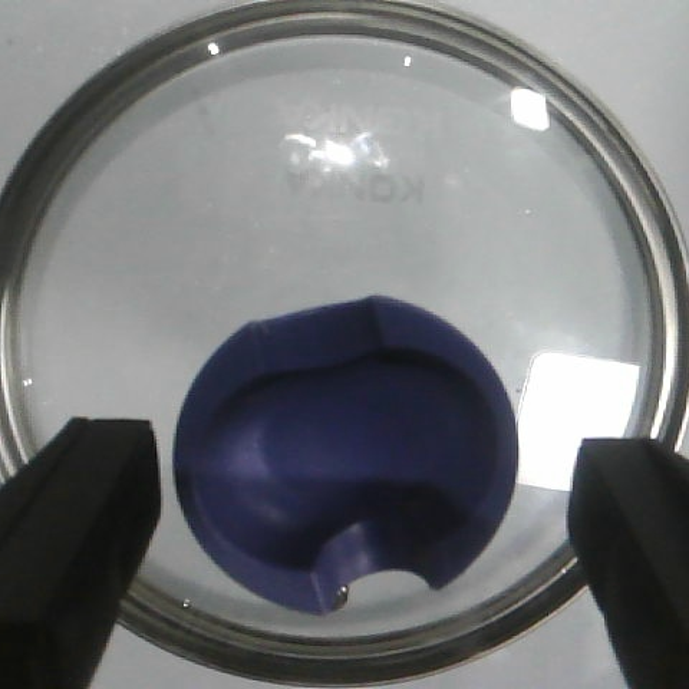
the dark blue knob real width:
5.9 cm.
